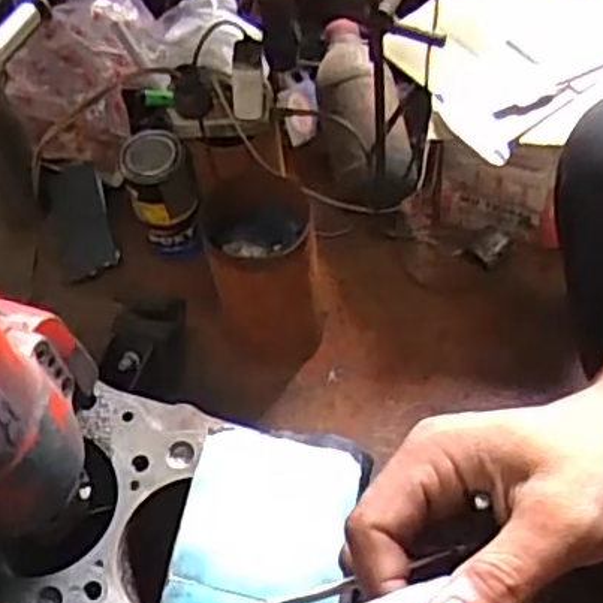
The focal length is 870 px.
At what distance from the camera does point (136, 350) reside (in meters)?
0.872

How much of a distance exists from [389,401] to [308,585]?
0.415 meters

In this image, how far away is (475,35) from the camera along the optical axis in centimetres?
88.9

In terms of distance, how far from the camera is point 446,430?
30.8 centimetres

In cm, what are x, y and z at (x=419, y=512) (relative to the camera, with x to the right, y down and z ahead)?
(4.1, 7.4, 30.0)

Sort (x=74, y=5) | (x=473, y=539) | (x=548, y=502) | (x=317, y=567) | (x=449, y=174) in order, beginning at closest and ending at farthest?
(x=548, y=502), (x=473, y=539), (x=317, y=567), (x=449, y=174), (x=74, y=5)

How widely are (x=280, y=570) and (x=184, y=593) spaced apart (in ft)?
0.187

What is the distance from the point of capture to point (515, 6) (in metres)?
0.915

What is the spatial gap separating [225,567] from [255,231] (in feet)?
1.285

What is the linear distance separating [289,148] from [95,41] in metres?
0.253

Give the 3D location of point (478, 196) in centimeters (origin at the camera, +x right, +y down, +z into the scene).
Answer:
(19.1, -11.3, 94.8)

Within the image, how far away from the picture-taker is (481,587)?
0.871ft

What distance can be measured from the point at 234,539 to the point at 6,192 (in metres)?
0.655

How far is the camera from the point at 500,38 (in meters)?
0.895

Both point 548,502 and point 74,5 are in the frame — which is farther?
point 74,5

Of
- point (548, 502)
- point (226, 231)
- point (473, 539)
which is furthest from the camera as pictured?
point (226, 231)

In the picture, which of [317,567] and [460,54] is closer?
[317,567]

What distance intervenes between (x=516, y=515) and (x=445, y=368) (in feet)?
2.096

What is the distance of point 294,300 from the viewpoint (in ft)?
2.705

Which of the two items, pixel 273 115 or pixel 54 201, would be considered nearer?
pixel 273 115

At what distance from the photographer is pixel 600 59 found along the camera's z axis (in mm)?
875

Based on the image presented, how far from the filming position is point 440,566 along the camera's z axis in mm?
314

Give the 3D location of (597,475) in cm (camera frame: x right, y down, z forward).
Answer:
(9.9, 5.8, 28.8)
